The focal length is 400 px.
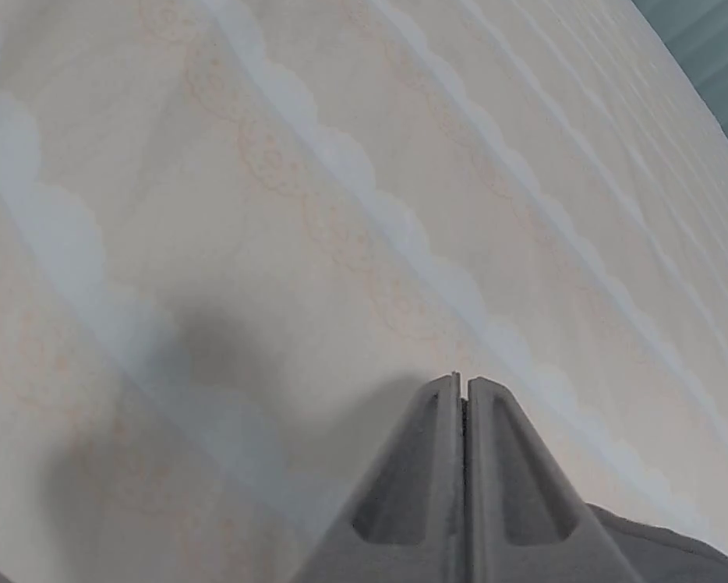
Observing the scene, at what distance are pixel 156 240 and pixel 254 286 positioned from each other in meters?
0.027

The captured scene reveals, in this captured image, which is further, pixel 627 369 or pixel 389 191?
pixel 627 369

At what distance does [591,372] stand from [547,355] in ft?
0.097

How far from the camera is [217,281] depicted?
10.2 centimetres

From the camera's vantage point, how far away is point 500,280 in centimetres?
14.9

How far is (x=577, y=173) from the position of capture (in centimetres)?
20.4

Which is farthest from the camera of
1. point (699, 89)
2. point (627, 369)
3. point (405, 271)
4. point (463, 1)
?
point (699, 89)

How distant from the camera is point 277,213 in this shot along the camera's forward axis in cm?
11.4

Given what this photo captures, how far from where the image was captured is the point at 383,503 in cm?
6.7

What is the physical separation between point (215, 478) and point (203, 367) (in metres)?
0.025

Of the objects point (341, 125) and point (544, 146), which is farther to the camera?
point (544, 146)

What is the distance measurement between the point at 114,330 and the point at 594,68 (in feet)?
1.262

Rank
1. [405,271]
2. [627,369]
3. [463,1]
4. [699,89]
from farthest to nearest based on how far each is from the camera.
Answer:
[699,89]
[463,1]
[627,369]
[405,271]

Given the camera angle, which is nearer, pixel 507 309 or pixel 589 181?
pixel 507 309

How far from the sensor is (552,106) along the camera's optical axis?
214 millimetres

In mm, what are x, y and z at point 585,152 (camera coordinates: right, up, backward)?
(139, 84, -218)

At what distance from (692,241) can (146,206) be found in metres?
0.387

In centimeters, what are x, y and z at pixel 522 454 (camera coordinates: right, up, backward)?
(2.8, -3.2, -7.3)

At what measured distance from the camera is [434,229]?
140 mm

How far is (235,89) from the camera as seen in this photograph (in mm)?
115

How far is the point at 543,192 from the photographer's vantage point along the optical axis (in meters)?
0.181

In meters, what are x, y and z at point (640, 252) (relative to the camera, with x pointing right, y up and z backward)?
(0.172, 0.017, -0.217)

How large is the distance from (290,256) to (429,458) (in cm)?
6.3
